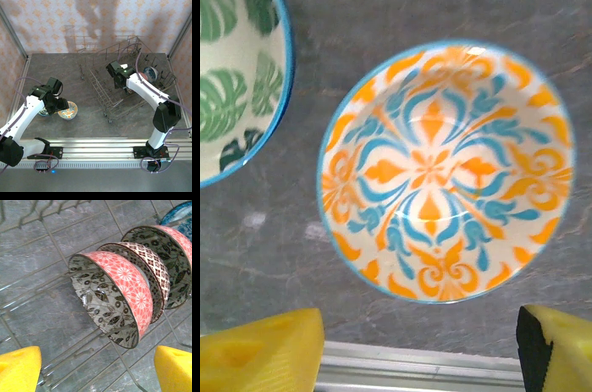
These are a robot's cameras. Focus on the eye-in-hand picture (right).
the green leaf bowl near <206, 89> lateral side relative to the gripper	left
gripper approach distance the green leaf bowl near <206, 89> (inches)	4.1
